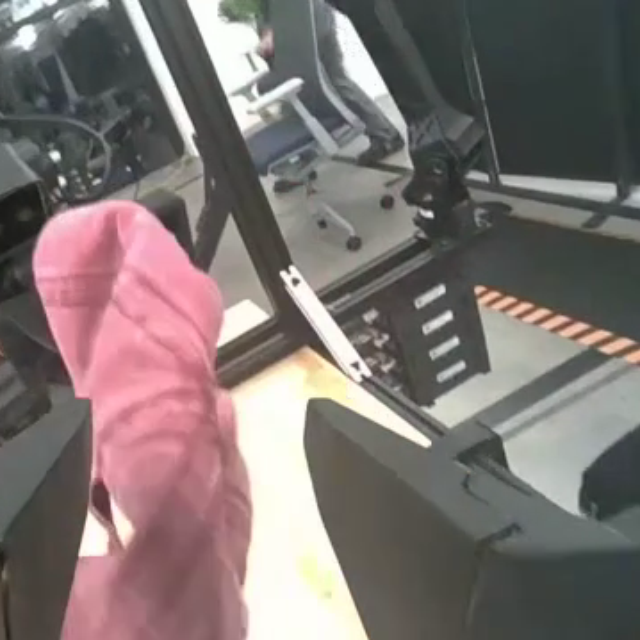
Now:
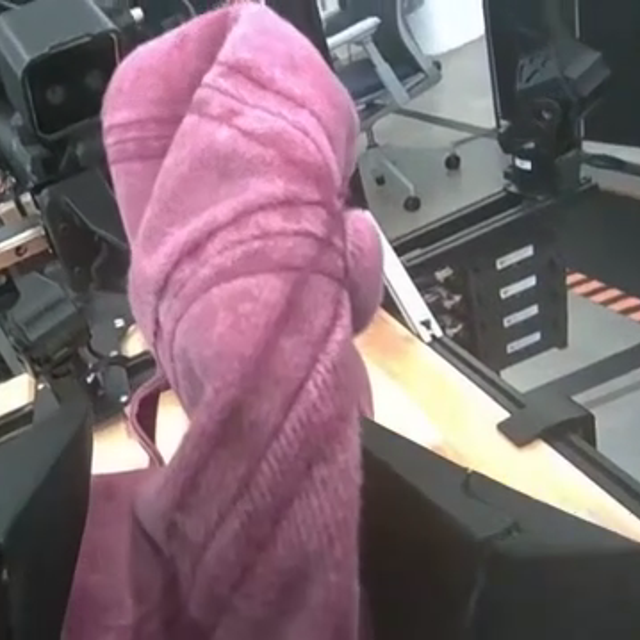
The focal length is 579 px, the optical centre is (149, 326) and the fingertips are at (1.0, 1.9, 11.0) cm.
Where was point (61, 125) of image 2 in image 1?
[1, 251]
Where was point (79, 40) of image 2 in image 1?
[9, 193]
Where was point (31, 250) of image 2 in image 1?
out of view
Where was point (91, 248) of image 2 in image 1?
[34, 350]
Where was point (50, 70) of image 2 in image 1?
out of view
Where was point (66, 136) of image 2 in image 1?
[6, 259]
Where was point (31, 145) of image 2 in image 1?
out of view
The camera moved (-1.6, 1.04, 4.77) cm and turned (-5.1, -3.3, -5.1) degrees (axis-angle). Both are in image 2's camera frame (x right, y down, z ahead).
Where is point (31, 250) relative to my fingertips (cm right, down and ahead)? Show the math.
Match in image 1: out of view, so can't triangulate
Depth by eye ≈ 25.8 cm
Right of the camera = (x - centre x) × depth / focal length = (31 - 149) × 25.8 / 579 = -5.3 cm
Down from the camera = (y - centre y) × depth / focal length = (250 - 326) × 25.8 / 579 = -3.4 cm
Offset = (right, down, depth) - fingertips = (-5.3, -3.4, 25.8) - (1.0, 1.9, 11.0) = (-6.3, -5.3, 14.8) cm
Would the fingertips close on that exact spot? no
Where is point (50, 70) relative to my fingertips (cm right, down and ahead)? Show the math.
Match in image 1: out of view, so can't triangulate
Depth by eye ≈ 22.9 cm
Right of the camera = (x - centre x) × depth / focal length = (50 - 149) × 22.9 / 579 = -3.9 cm
Down from the camera = (y - centre y) × depth / focal length = (70 - 326) × 22.9 / 579 = -10.1 cm
Offset = (right, down, depth) - fingertips = (-3.9, -10.1, 22.9) - (1.0, 1.9, 11.0) = (-4.9, -12.0, 11.9) cm
Would the fingertips close on that exact spot? no
